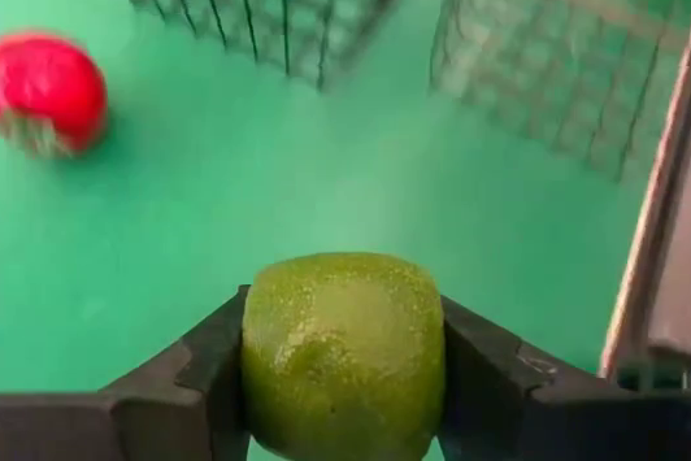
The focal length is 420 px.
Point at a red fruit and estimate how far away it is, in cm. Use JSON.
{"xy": [39, 82], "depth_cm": 22.2}
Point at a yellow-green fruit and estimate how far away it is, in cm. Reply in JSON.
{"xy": [342, 364], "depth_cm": 7.1}
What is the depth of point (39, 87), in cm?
22.2
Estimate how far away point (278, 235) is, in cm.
27.2
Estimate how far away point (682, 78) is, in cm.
33.1
